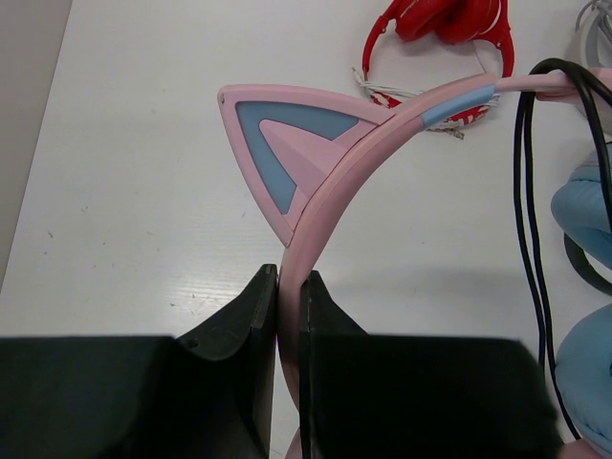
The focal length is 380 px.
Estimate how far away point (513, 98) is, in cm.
47.0
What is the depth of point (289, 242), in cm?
12.0
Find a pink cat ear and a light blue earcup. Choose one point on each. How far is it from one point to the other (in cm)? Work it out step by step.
Pink cat ear: pixel (290, 134), depth ≈ 11.2 cm
Light blue earcup: pixel (583, 370), depth ≈ 16.0 cm
Difference in the image plane ≈ 15.3 cm
Depth difference = 16.0 - 11.2 = 4.8 cm
Distance = √(difference in the image plane² + depth difference²) = √(15.3² + 4.8²) = 16.0 cm
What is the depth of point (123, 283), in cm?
43.7
